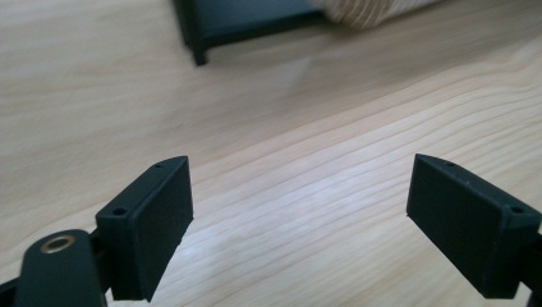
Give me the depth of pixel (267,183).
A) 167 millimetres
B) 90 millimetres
A
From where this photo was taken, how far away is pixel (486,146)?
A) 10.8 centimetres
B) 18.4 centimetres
B
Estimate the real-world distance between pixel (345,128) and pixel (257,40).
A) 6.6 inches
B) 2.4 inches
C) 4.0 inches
C
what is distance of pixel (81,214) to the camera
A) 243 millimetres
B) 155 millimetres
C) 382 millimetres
B
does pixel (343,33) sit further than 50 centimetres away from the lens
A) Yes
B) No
B
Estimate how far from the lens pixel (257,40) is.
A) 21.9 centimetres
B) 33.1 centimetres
A
